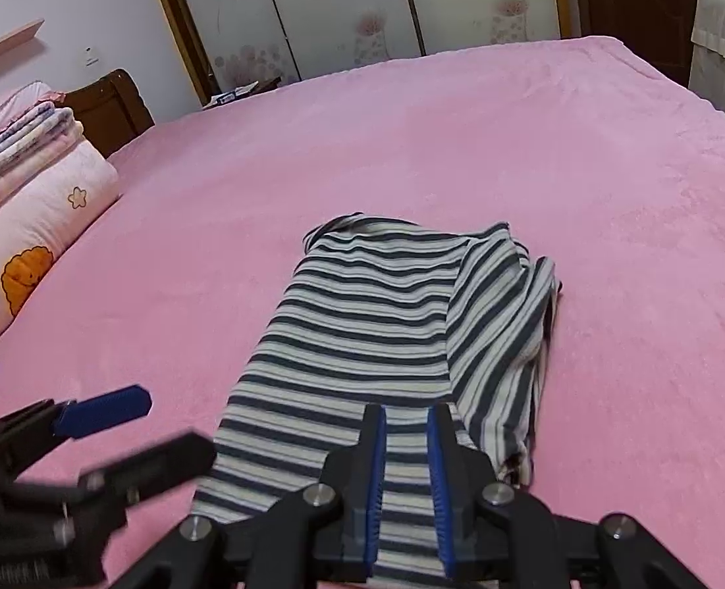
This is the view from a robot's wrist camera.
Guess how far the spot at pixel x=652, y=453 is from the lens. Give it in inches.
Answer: 7.3
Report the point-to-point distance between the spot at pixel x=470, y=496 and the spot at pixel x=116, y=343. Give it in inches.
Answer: 20.7
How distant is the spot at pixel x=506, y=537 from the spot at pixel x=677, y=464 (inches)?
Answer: 8.0
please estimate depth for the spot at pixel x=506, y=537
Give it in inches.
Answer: 2.4
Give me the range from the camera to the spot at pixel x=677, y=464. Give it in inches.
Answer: 6.7
